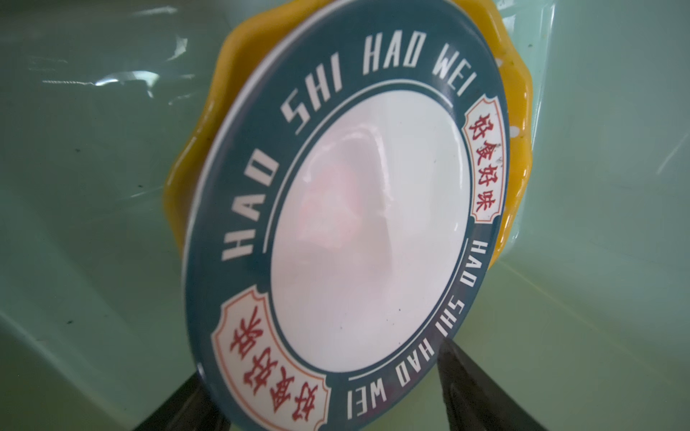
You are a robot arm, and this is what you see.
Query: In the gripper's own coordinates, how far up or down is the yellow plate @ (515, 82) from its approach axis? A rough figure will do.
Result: Up: 9 centimetres
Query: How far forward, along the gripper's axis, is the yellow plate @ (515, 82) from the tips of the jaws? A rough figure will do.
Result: 8 centimetres
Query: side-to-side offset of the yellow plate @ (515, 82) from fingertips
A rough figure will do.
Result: Right: 9 centimetres
